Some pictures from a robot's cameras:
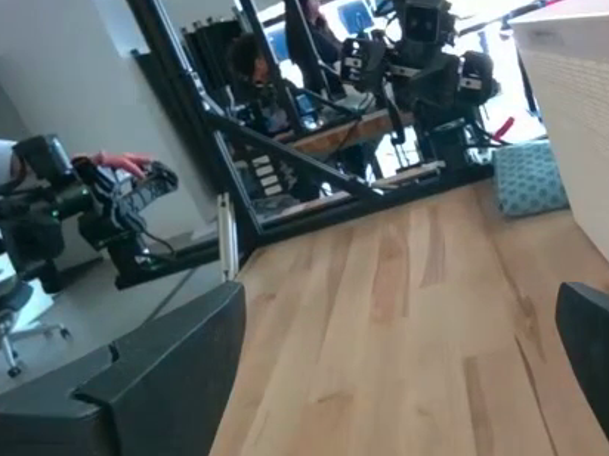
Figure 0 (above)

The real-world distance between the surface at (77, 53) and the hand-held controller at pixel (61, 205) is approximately 387 centimetres.
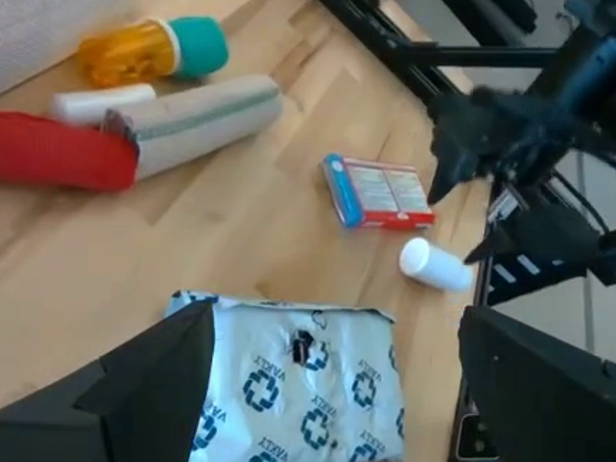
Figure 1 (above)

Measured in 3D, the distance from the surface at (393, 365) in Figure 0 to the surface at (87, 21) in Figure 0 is 442 centimetres.
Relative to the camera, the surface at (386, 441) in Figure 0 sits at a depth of 34 centimetres.
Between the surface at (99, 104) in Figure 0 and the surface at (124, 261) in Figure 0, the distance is 374 centimetres.
